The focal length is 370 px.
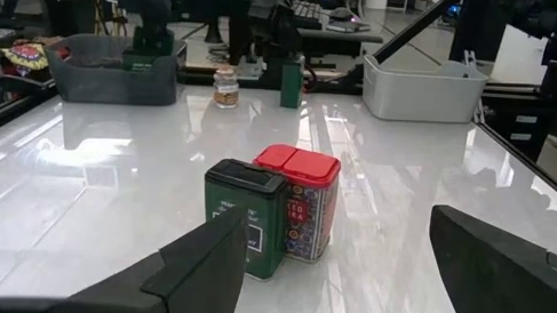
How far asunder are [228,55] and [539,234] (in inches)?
35.99

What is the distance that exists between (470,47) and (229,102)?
494 millimetres

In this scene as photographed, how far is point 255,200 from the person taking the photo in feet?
0.861

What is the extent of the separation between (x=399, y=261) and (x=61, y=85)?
1.864 ft

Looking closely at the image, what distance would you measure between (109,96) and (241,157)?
27.6cm

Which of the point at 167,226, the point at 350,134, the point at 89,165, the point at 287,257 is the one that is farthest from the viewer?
the point at 350,134

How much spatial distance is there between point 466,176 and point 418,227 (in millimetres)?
153

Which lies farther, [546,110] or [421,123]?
[546,110]

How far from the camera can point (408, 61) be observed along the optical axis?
0.735 meters

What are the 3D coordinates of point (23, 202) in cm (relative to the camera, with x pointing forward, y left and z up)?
(37.9, 24.8, -4.5)

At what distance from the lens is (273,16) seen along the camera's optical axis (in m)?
0.658

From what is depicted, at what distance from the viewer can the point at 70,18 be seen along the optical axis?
3.555 m

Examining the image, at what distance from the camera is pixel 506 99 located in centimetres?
75.7

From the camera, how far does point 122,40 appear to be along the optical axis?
66.1 cm

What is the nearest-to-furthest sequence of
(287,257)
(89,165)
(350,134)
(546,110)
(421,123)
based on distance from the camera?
(287,257) → (89,165) → (350,134) → (421,123) → (546,110)

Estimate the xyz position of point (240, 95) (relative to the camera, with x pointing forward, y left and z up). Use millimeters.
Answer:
(698, 69, 114)

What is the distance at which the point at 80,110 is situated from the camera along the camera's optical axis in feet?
1.944

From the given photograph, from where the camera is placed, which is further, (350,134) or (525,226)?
(350,134)

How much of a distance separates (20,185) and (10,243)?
10.1 centimetres

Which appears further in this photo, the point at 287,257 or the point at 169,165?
the point at 169,165

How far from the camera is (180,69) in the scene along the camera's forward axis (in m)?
0.654

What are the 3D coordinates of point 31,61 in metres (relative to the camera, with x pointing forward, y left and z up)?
(2.635, 1.674, 0.651)

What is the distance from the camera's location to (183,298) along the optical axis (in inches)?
2.59
